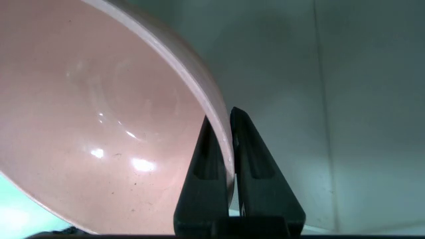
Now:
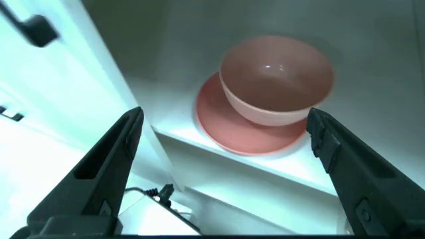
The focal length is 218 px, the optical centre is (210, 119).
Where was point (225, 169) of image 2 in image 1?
hidden
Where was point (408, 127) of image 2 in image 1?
[307, 134]
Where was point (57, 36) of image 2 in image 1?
out of view
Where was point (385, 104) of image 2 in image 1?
[286, 110]
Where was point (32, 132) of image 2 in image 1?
out of view
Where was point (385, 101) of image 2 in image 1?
[286, 106]
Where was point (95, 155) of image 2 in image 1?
on the gripper
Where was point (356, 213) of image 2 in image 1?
on the gripper
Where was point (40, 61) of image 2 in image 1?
out of view
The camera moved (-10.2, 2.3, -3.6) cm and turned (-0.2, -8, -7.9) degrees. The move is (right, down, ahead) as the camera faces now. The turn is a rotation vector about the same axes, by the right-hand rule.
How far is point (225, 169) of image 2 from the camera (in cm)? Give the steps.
Match in image 1: hidden, so can't triangulate
Depth ≈ 54.7 cm
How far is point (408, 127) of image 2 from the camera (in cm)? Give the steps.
Match in image 1: (307, 134)
Lens distortion: small
Without the rotation = (307, 134) rotated by (0.2, 8, 7.9) degrees = (343, 151)
Shift in x = 343 - 408 = -65 px
Pixels from centre = 343 - 210 = 133 px
Depth = (focal length × move right - pixels from centre × move ahead) / shift = (218 × (-10.2) - 133 × (-3.6)) / (-65) = (-2223.6 - (-478.8)) / (-65) = -1744.8 / (-65) = 26.8 cm
